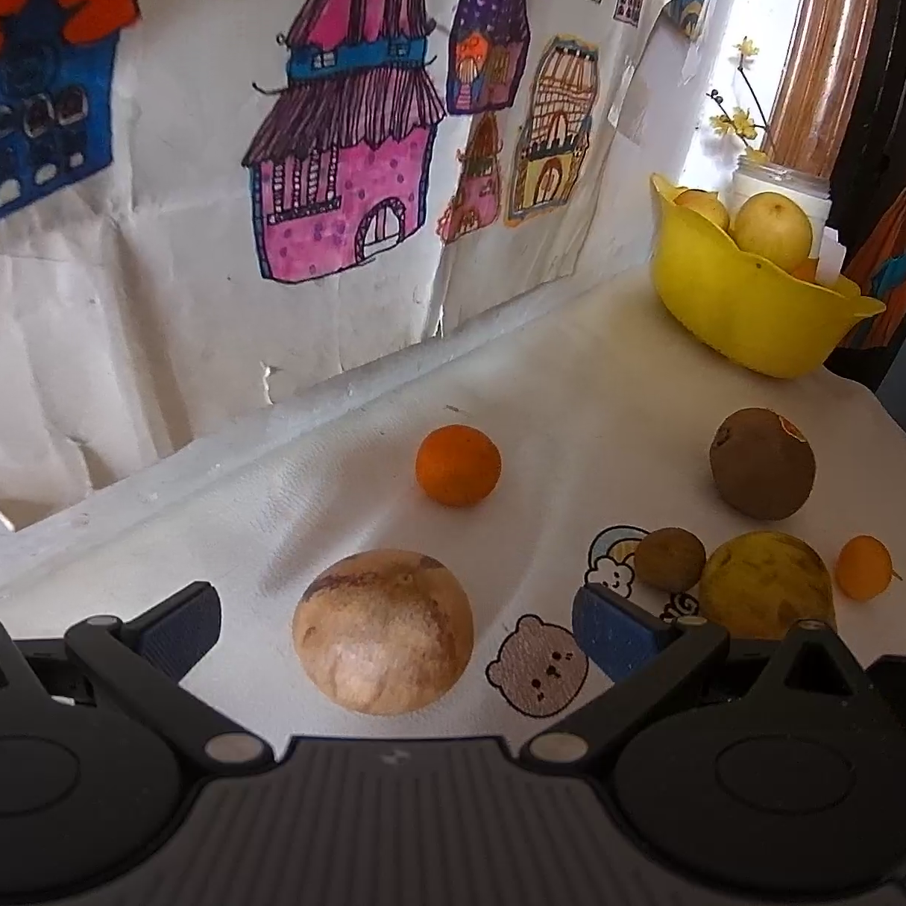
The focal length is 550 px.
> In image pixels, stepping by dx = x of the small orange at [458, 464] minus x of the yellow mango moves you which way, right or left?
Left.
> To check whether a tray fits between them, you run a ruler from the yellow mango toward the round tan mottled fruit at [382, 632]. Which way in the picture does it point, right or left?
Left.
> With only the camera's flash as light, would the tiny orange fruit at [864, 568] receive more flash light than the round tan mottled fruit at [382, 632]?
No.
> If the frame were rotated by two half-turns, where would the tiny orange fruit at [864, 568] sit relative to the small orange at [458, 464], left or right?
Right.
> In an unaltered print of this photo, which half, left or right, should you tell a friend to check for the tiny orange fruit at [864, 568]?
Right.
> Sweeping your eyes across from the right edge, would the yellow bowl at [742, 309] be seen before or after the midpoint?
Before.
